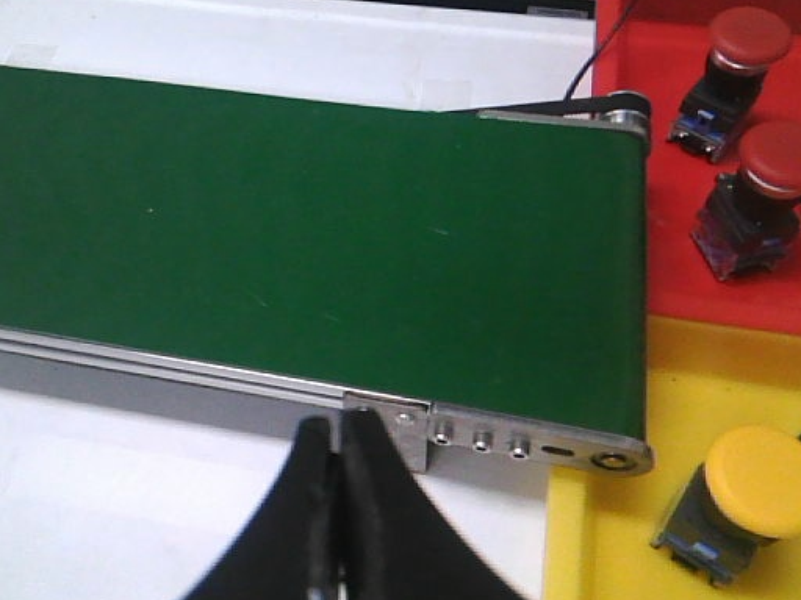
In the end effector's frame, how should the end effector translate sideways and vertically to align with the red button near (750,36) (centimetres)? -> right by 19.4 centimetres; up by 4.3 centimetres
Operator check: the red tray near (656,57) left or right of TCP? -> right
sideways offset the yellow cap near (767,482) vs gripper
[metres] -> right by 0.139 metres
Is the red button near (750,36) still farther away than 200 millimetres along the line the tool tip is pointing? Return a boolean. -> true
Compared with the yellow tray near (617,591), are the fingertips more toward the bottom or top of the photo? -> top
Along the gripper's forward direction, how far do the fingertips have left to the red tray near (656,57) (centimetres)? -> 39.7 centimetres
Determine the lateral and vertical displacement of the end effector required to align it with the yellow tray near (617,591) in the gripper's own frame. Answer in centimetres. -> right by 10.9 centimetres; down by 16.0 centimetres
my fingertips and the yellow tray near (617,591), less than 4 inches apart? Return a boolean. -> false
